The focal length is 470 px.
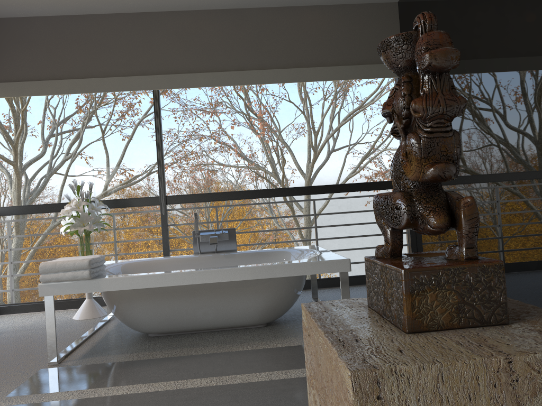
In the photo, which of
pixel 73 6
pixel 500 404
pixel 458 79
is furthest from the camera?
pixel 73 6

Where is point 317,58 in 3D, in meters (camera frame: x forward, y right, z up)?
(4.98, 0.49, 1.48)

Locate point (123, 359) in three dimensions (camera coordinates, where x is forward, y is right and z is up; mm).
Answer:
(2881, -905, -992)

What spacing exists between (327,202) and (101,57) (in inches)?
577

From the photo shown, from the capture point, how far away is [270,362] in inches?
103

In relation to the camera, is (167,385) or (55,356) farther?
(55,356)

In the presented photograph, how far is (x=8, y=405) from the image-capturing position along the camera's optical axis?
2268 mm

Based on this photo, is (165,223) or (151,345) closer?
(151,345)

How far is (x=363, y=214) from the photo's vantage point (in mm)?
6851

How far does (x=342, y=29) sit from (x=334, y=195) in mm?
2430

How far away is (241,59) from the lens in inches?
194

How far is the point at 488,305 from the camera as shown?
0.53m

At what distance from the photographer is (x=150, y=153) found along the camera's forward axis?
6755mm

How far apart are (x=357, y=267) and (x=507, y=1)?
4248 mm

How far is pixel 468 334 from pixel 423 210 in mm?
154

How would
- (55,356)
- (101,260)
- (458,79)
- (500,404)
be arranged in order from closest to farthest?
(500,404) < (55,356) < (101,260) < (458,79)

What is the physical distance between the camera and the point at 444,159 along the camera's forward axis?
0.56 metres

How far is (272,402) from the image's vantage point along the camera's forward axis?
6.83ft

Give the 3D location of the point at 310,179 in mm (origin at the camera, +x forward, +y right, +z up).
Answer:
(17735, 1490, 713)

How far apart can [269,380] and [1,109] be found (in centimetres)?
668

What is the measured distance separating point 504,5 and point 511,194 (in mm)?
1273

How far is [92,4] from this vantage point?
4.62m

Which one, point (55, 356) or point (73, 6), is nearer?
point (55, 356)
